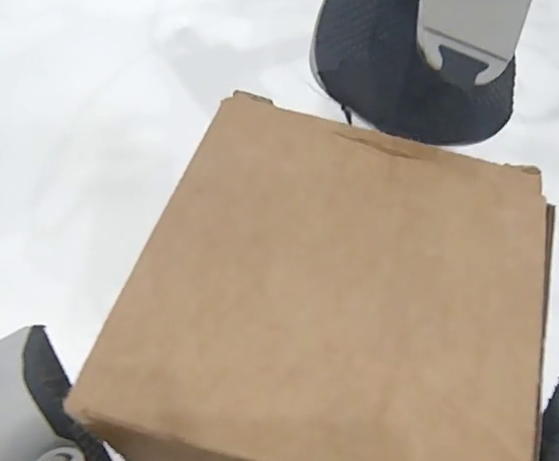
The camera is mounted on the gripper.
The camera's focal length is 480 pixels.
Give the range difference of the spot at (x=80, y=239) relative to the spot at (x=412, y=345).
~0.108 meters
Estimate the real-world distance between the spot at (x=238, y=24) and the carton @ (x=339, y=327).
~0.235 meters
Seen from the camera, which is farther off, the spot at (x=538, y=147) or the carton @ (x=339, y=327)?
the spot at (x=538, y=147)
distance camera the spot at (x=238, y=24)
~0.282 meters
